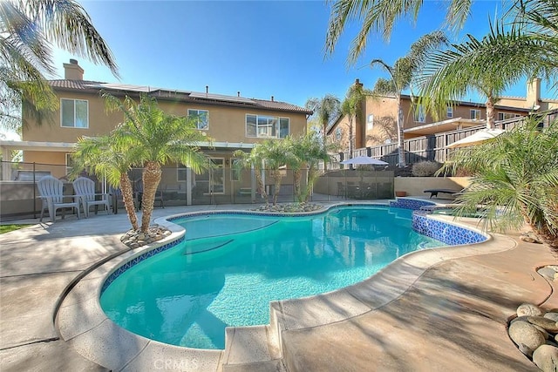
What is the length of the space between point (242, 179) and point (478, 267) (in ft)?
40.8

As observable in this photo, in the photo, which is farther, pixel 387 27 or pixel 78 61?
pixel 78 61

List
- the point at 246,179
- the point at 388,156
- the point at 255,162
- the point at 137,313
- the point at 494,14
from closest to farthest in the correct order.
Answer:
the point at 494,14 → the point at 137,313 → the point at 255,162 → the point at 246,179 → the point at 388,156

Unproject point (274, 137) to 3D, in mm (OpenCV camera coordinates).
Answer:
(-322, -3277, 16219)

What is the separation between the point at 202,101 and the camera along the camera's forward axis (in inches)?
567

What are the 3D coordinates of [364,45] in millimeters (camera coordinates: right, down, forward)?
(1664, -2748, 4730)

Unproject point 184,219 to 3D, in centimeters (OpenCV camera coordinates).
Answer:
(-408, 147, 1042)

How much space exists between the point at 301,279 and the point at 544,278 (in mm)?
3814

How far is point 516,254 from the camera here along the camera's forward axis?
446 centimetres

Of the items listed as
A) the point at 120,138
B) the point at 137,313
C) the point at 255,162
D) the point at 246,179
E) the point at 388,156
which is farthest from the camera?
the point at 388,156

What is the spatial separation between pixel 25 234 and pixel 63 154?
367 inches

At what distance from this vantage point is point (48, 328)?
253 cm

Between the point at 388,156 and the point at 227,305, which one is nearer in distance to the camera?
the point at 227,305

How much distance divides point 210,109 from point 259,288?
12.7 meters

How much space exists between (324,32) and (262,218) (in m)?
7.93

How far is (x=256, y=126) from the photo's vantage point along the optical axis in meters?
15.9

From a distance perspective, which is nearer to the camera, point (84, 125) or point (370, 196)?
point (84, 125)

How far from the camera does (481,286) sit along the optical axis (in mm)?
3232

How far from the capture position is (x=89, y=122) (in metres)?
13.1

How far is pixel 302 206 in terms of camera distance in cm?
1255

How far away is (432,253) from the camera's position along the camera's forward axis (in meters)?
4.62

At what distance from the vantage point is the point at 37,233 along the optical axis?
656 cm

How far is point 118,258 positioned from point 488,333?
5.80 meters
